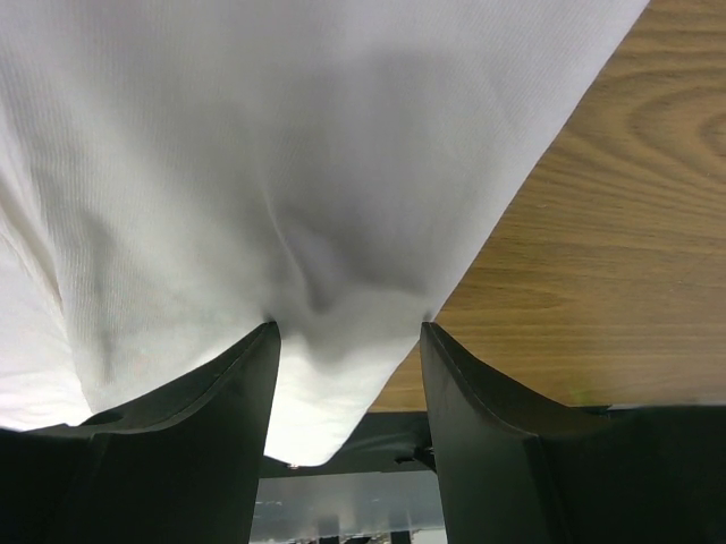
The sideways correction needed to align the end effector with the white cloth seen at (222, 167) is 26 millimetres to the left.
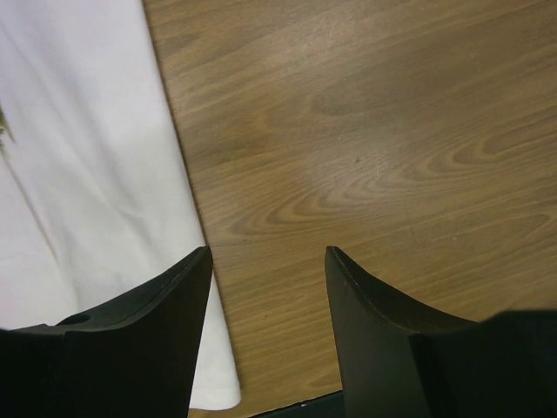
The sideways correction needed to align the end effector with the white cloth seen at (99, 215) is 125 millimetres to the left.
